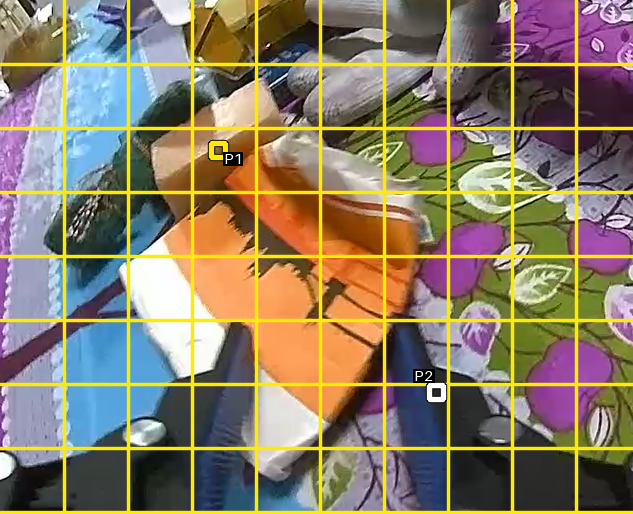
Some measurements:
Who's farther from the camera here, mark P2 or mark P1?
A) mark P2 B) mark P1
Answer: B
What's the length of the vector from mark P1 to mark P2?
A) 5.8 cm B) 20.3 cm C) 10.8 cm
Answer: C
